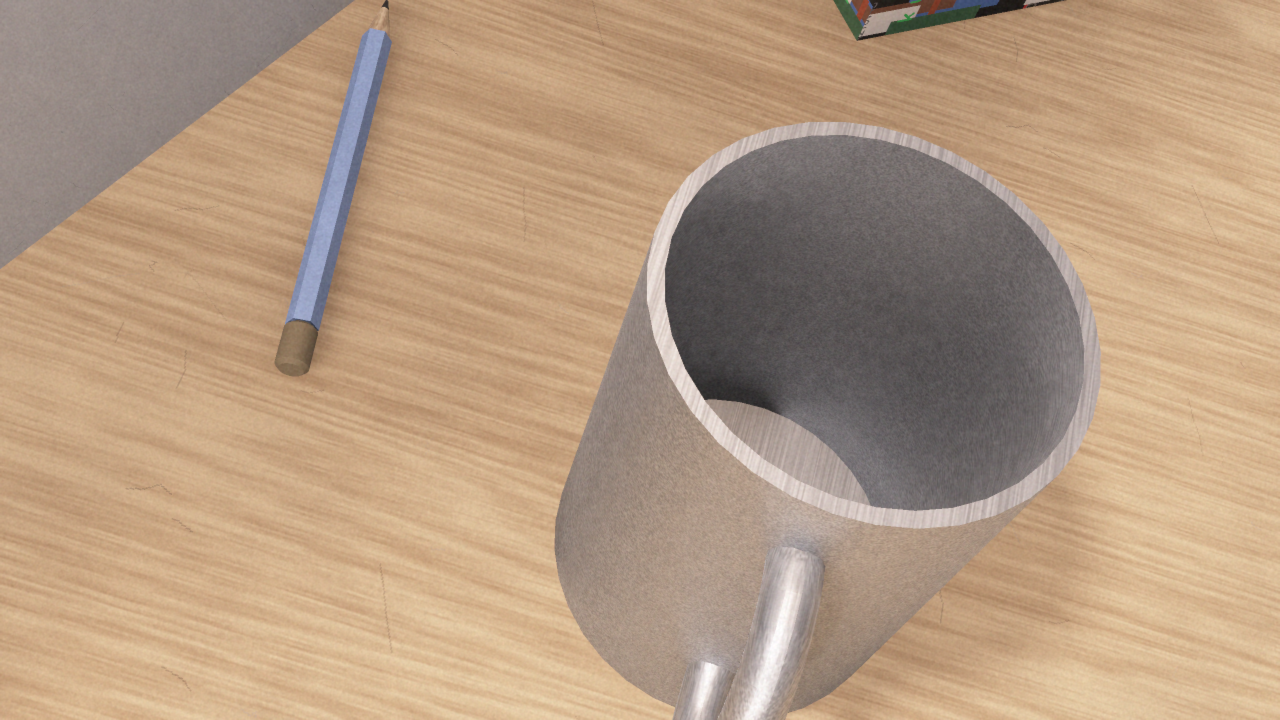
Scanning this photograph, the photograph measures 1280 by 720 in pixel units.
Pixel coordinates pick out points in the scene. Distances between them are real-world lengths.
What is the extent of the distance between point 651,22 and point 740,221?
150mm

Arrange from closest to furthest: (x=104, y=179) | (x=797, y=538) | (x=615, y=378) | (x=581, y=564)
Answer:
(x=797, y=538), (x=615, y=378), (x=581, y=564), (x=104, y=179)

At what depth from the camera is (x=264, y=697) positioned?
298 millimetres

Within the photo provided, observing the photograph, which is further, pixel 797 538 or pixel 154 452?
pixel 154 452

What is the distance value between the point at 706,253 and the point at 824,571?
73mm

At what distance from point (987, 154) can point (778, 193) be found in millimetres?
156

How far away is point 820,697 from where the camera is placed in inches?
12.53

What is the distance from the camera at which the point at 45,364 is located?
0.325m

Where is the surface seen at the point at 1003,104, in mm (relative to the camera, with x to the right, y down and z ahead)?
(105, -74, 422)

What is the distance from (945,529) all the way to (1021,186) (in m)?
0.204

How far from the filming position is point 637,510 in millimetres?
263

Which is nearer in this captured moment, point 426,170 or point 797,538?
point 797,538

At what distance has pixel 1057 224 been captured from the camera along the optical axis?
403mm

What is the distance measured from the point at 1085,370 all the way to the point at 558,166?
6.80 inches

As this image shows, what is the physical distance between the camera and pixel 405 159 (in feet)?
1.218

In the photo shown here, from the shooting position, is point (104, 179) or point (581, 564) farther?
point (104, 179)

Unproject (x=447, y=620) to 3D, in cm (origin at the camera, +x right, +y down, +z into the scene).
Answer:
(-4.1, 5.6, 31.3)

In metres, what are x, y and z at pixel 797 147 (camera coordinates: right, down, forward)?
(0.028, -0.038, 0.263)

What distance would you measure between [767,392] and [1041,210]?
113 millimetres

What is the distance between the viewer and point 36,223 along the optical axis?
0.335 metres

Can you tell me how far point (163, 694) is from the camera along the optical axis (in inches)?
11.59

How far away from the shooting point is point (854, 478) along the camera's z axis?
1.134 ft

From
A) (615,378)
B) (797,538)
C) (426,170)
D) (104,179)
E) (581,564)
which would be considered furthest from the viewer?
(426,170)
